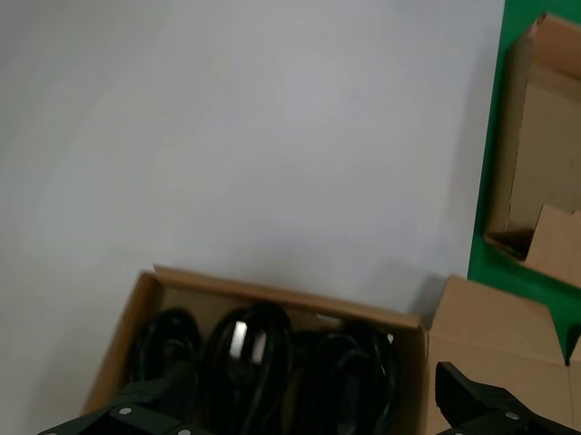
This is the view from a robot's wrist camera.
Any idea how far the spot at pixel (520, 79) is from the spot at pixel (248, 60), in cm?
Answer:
~27.2 cm
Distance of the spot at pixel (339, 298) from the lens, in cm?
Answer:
~28.8 cm
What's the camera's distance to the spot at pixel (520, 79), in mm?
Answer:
~355 mm
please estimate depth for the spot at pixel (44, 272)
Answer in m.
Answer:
~0.252 m
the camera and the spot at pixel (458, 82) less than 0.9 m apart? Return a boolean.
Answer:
true
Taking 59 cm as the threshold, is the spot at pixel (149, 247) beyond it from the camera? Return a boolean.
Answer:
false
